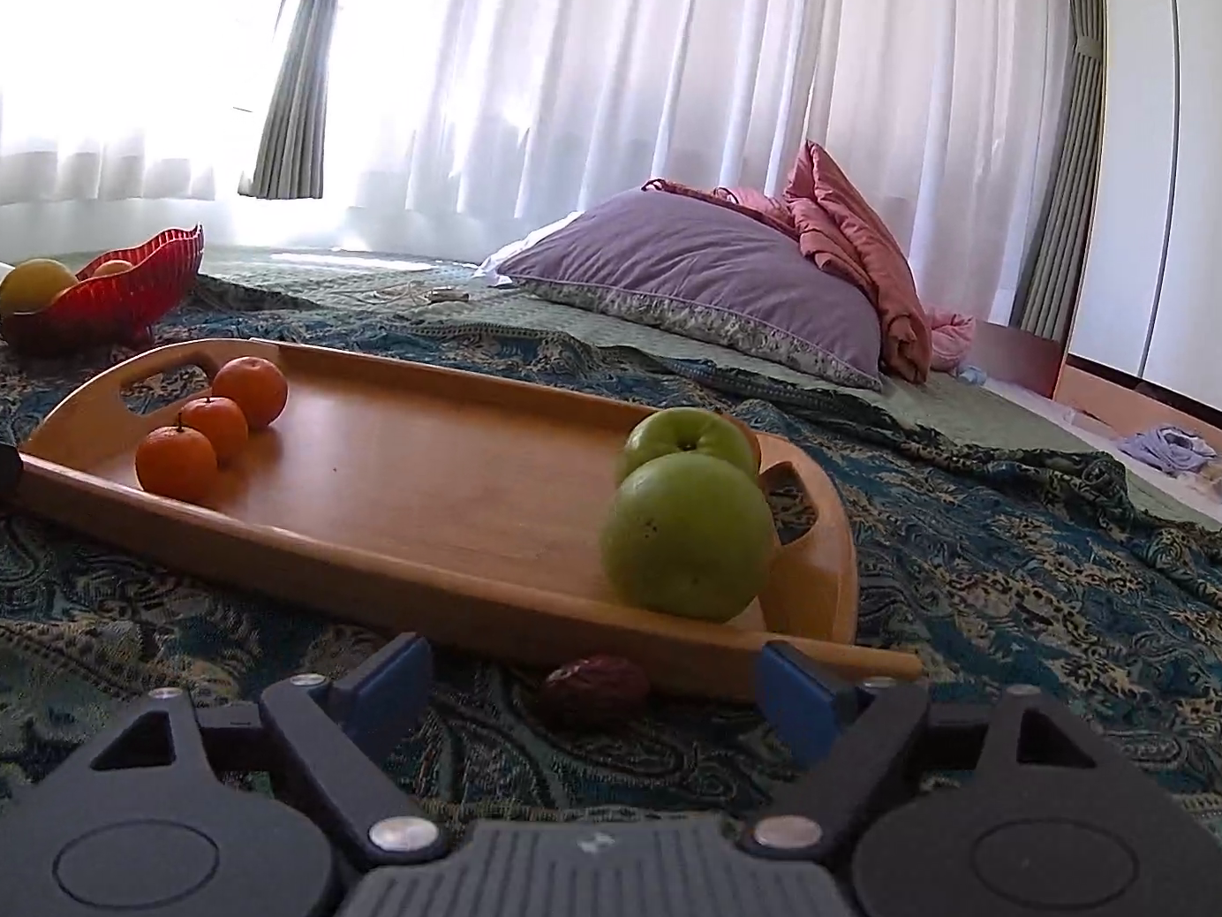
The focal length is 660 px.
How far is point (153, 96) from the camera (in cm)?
106.6
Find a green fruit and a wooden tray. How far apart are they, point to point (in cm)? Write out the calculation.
Green fruit: at (687, 534), depth: about 18.7 cm
Wooden tray: at (437, 503), depth: about 27.2 cm
Difference across the image: about 9.3 cm
Depth difference = 27.2 - 18.7 = 8.5 cm
Straight-line distance = sqrt(difference across the image^2 + depth difference^2) = sqrt(9.3^2 + 8.5^2) = 12.6 cm
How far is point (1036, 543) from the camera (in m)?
0.385
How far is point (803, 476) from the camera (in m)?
0.301
